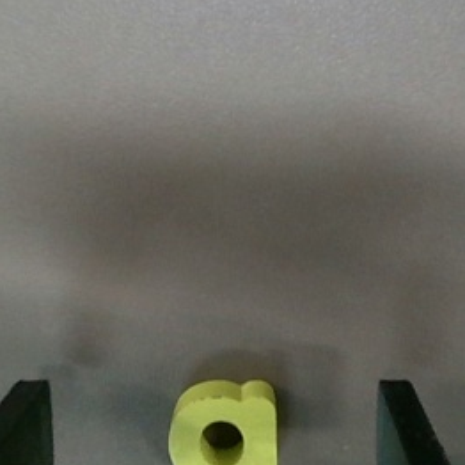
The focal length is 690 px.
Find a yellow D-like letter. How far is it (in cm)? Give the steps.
Position in the image: (222, 430)
Edge pixels: (169, 436), (275, 436)
Span in pixels = 275 - 169 = 106 px
True span ≈ 2.4 cm
Distance = focal length · true span / span in pixels = 690 · 2.4 / 106 = 15.6 cm
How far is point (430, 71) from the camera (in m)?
0.15
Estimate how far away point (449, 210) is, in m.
0.15
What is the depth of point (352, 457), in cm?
16.6
